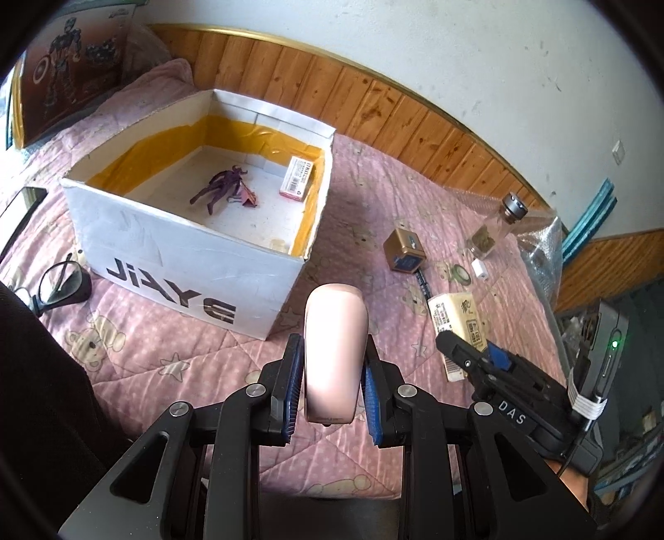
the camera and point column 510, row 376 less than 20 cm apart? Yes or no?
yes
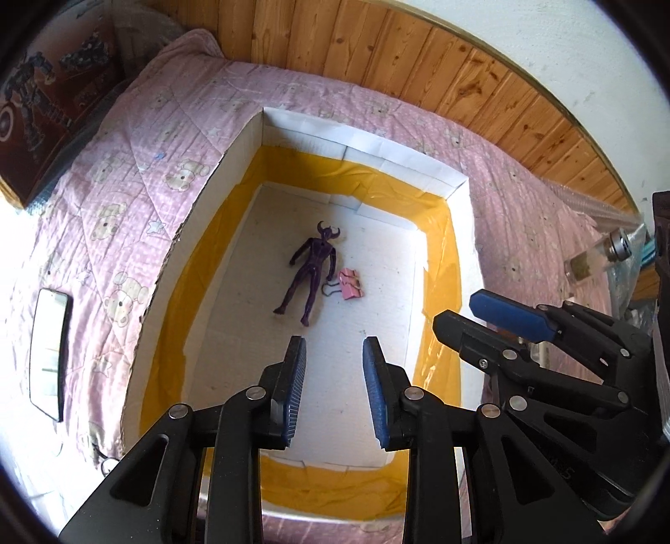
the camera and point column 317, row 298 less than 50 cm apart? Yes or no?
yes
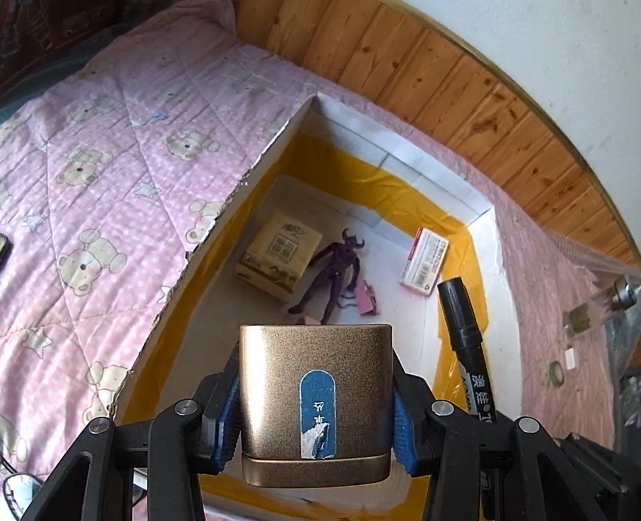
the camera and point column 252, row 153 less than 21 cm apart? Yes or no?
no
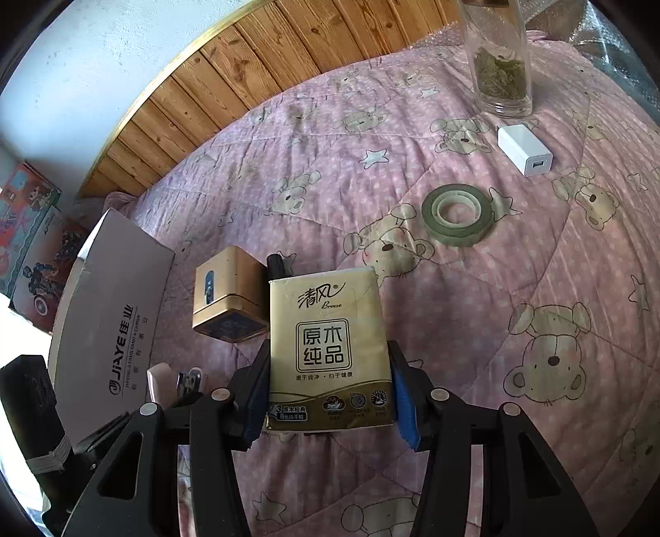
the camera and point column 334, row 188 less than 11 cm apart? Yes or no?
no
